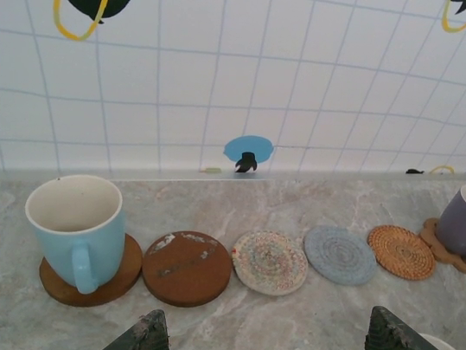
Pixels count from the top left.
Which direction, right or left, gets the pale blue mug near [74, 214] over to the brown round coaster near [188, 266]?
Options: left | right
right
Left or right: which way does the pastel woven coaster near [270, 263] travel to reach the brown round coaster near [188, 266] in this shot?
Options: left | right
left
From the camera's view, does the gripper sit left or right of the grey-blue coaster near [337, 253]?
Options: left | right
left
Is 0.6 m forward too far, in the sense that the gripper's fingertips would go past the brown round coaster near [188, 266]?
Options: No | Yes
Yes
